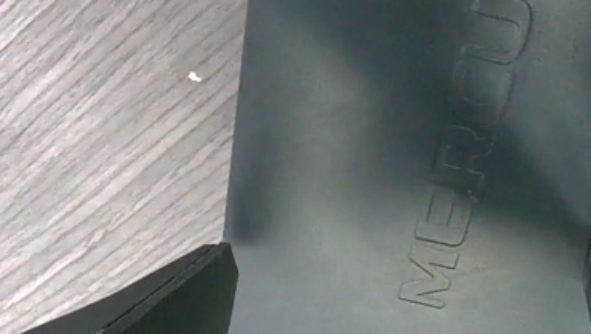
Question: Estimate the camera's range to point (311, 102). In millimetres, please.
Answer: 144 mm

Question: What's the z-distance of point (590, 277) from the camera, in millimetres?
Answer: 139 mm

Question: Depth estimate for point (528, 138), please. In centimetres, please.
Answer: 13.6 cm

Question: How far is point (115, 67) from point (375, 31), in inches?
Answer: 3.0 in

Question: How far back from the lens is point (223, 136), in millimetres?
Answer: 180 mm

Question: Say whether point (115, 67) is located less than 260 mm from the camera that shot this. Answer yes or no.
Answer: yes

